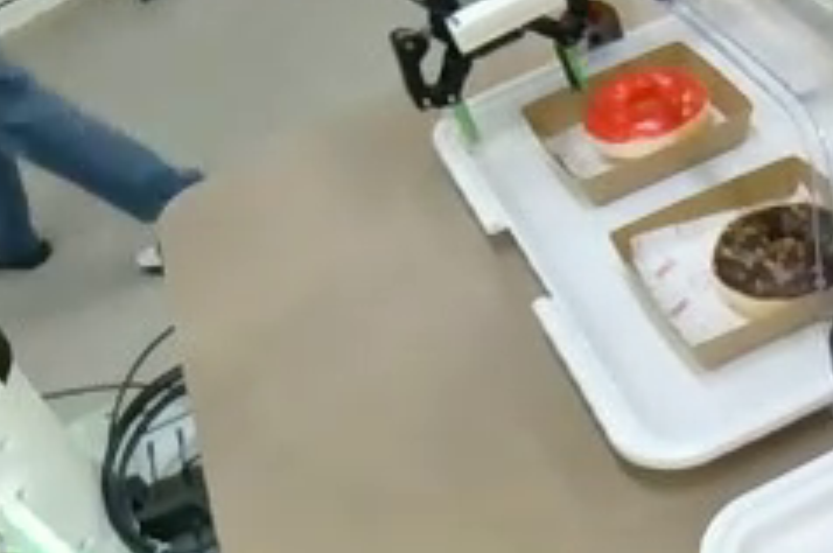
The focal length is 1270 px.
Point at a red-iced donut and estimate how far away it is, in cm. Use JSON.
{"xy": [645, 113], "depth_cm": 89.8}
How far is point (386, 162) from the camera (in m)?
1.03
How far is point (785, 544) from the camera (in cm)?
63.3
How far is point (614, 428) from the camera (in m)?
0.71
